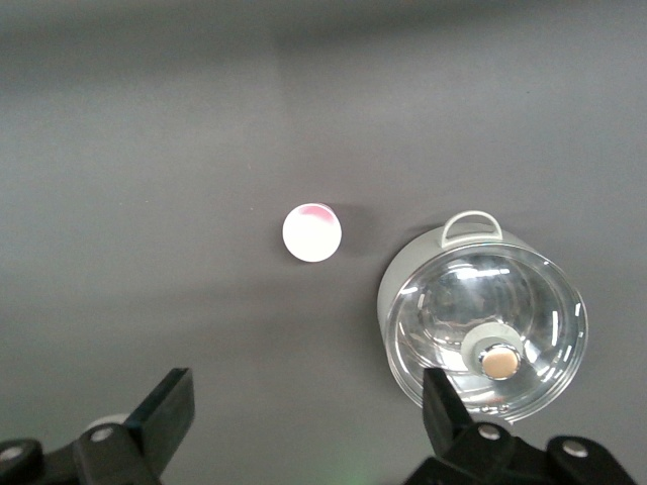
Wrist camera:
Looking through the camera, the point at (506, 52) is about 20.6 inches away.
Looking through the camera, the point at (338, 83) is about 21.5 inches away.
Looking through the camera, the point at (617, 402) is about 24.6 inches away.
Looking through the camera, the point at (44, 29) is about 21.9 inches away.
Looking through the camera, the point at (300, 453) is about 27.1 inches away.
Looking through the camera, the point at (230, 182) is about 23.2 inches away.
